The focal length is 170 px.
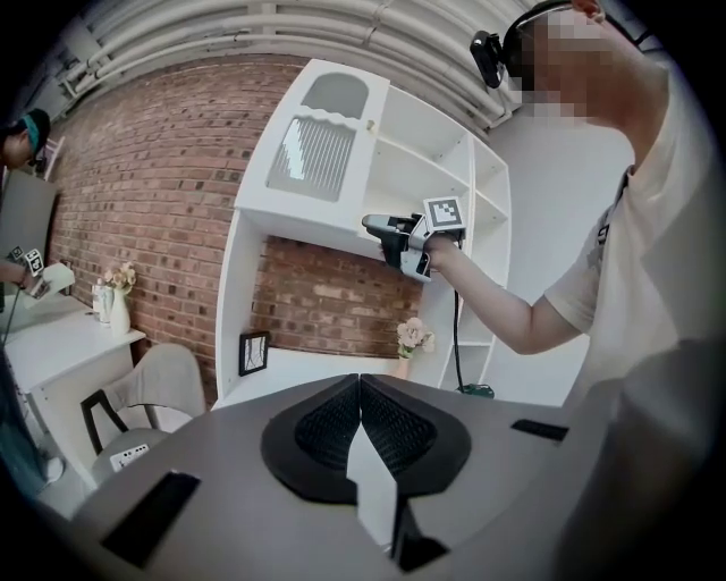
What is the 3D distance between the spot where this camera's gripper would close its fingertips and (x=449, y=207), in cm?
28.9

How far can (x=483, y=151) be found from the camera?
0.572 m

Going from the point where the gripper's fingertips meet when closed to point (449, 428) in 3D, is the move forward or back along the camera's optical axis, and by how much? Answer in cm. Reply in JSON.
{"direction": "back", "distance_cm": 6.4}

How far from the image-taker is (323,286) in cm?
70.7

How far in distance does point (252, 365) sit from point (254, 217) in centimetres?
49.4

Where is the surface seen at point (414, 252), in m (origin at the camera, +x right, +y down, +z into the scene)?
(0.096, -0.069, 0.297)

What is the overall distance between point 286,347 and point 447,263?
0.685m

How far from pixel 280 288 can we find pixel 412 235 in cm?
56.7

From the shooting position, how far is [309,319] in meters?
0.701

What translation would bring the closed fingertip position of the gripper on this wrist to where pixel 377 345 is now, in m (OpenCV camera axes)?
(0.069, 0.214, 0.698)

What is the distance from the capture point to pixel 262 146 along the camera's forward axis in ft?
1.022

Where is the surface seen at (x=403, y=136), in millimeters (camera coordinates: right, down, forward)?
(200, -739, 643)

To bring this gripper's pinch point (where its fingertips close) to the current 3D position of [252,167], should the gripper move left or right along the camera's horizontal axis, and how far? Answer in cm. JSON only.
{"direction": "left", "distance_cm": 26.6}

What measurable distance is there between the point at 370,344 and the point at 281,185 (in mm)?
716

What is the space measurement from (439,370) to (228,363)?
2.269 ft

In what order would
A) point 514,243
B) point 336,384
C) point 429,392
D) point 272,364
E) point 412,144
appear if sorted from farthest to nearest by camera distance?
point 514,243 → point 412,144 → point 272,364 → point 336,384 → point 429,392

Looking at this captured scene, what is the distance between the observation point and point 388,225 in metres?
0.313

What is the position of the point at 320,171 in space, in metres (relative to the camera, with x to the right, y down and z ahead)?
(-0.101, -0.295, 0.369)

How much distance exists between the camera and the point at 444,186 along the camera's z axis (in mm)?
564

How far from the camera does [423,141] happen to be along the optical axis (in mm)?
640

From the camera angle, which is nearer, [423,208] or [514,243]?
[423,208]

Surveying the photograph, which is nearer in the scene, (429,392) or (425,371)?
(429,392)

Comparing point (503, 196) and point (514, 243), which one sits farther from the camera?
point (514, 243)

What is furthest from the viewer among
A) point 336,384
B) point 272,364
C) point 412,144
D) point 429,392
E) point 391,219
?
point 412,144

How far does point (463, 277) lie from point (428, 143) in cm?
79.6

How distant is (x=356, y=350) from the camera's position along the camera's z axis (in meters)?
0.779

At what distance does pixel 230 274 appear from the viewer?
1.163 ft
